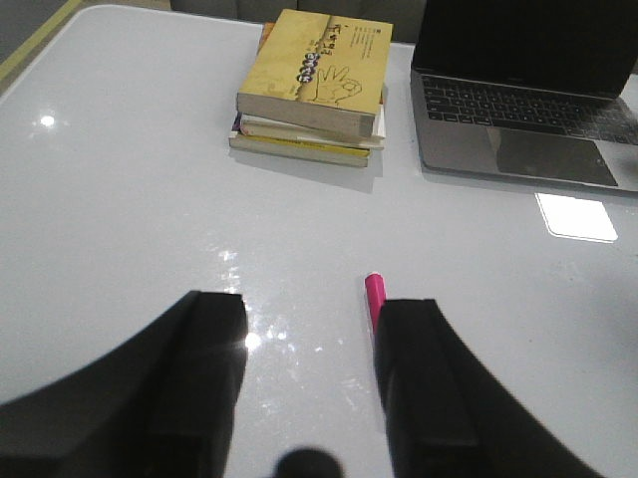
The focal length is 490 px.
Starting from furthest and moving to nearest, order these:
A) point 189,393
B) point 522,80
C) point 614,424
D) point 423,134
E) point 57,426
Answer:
1. point 522,80
2. point 423,134
3. point 614,424
4. point 189,393
5. point 57,426

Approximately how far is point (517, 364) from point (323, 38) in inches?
16.61

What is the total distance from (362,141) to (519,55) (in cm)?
29.8

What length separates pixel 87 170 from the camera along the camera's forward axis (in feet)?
1.590

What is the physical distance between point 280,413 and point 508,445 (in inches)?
11.67

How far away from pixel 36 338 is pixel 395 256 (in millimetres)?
297

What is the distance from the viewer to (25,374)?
341 mm

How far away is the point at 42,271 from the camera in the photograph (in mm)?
399

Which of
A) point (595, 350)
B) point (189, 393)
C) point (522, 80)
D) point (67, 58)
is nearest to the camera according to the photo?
point (189, 393)

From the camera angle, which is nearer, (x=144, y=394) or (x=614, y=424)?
(x=144, y=394)

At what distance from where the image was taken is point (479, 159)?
55.7 cm

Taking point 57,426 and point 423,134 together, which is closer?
point 57,426

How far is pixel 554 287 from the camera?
45.1 cm

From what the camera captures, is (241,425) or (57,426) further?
(241,425)

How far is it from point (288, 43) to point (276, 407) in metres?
0.413

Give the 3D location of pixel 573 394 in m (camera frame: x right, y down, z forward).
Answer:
(0.195, 0.137, 0.378)

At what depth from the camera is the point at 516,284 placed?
17.63 inches

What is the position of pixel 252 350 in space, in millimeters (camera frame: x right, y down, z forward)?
(-51, 101, 373)

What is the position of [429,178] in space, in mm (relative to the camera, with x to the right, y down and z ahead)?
(120, -42, 538)

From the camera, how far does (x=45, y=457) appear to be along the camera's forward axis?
58 mm

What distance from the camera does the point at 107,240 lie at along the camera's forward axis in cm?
42.9

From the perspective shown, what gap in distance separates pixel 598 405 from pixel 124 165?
1.539ft

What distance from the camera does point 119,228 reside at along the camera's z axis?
439mm
